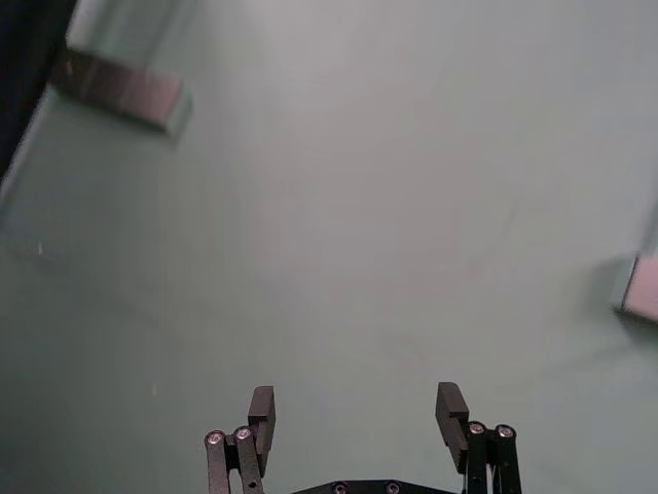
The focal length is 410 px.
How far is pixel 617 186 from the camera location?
66.2cm

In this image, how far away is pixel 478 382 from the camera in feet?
2.100

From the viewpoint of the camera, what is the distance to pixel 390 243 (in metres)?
0.686

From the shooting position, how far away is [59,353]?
0.728 metres

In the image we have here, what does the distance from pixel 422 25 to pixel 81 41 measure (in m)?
0.650

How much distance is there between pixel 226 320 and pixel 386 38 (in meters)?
0.581

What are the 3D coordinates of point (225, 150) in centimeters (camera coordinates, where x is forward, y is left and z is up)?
(74.0, 18.8, 17.8)

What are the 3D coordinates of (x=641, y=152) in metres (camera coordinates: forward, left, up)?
(0.665, -0.518, 0.158)

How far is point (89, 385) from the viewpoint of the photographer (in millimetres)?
714

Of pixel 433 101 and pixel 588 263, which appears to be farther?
pixel 433 101

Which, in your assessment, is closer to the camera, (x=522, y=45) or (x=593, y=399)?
(x=593, y=399)

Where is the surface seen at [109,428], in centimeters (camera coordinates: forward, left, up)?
(70.0, 38.2, -31.5)

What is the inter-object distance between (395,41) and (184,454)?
813mm

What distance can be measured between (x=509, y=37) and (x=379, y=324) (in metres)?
0.555

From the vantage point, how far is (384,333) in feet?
2.189

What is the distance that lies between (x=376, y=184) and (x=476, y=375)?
0.352 meters

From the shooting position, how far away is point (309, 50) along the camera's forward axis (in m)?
0.746

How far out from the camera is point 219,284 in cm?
71.0

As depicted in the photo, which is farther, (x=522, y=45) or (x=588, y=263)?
(x=522, y=45)

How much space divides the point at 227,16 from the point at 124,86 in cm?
23.6

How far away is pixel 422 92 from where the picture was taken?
71.5cm
